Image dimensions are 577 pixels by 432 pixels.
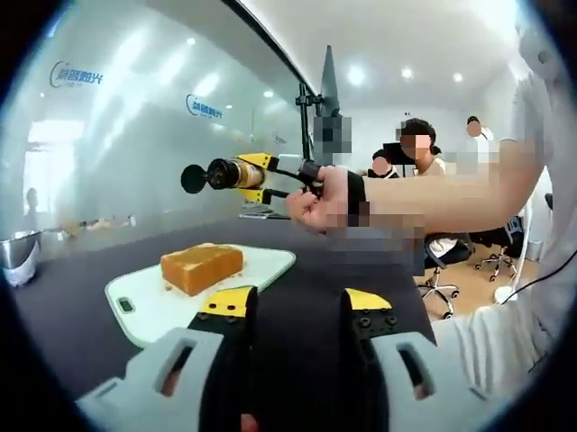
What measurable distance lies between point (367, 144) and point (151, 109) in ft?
11.103

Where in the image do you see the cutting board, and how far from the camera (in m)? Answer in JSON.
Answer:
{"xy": [153, 306], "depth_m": 0.145}

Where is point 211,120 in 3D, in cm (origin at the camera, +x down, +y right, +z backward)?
(-44.0, -41.0, -80.6)

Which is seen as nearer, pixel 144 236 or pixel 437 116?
pixel 144 236

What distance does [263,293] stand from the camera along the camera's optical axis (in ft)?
0.674

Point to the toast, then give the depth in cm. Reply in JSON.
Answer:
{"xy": [202, 266], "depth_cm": 20.1}

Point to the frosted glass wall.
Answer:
(135, 135)

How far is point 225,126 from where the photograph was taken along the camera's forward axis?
91.0 centimetres

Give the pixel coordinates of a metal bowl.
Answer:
(18, 256)

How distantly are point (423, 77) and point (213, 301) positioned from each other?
313.2 centimetres

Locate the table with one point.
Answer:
(72, 306)

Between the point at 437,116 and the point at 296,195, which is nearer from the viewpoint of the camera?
the point at 296,195

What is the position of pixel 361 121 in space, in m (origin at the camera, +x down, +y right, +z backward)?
(-1.625, 1.240, -3.137)

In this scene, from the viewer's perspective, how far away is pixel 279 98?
1.527 m

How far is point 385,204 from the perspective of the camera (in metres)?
0.236

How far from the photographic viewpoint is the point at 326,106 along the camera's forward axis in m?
0.825

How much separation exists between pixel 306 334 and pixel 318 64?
2.617 m

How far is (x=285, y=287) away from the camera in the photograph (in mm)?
222

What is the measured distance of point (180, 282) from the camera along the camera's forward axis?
187mm

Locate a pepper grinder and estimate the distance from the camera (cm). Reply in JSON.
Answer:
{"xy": [216, 174], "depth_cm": 22.6}

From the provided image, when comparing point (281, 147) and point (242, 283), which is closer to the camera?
point (242, 283)

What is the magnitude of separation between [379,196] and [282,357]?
0.220 meters

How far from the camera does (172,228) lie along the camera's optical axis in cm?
63.7
